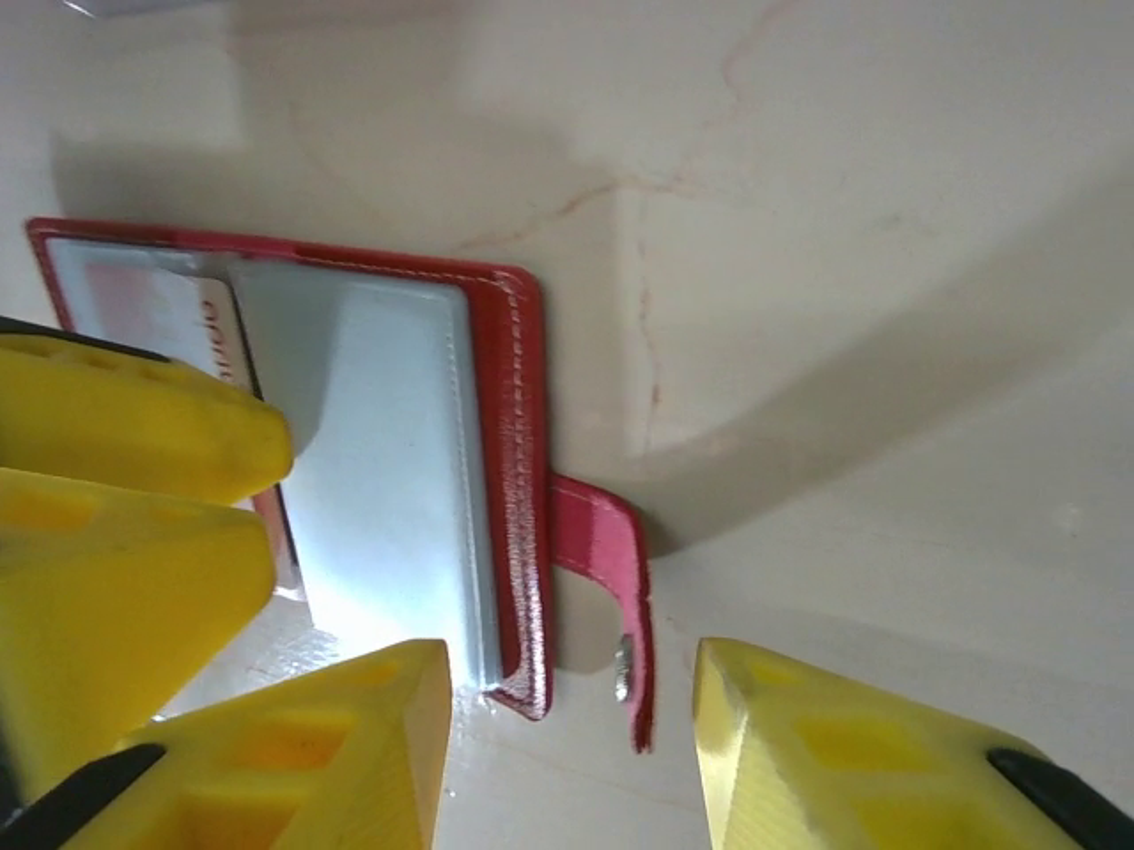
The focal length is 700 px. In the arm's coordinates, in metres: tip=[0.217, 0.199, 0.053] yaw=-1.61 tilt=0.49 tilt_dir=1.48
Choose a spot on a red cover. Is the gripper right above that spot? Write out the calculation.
Red cover: pixel (596, 539)
Spot straight below the gripper: (680, 526)
Error right in the picture ≈ -0.016 m
Error up in the picture ≈ -0.007 m
Picture right, in the arm's axes = (cos(yaw), sin(yaw)) = (cos(-1.61), sin(-1.61)) = (-0.039, -0.999)
Picture up, in the arm's axes = (-sin(yaw), cos(yaw)) = (0.999, -0.039)
Move = error right * picture right + error up * picture up = -0.016 * (-0.039, -0.999) + (-0.007) * (0.999, -0.039) = (-0.006, 0.016) m
New position = tip + move = (0.217, 0.199) + (-0.006, 0.016) = (0.211, 0.215) m
Distance to move = sqrt((-0.006)^2 + 0.016^2) = 0.017 m
Lined up (within 0.02 m)? 0.017 < 0.02, so yes
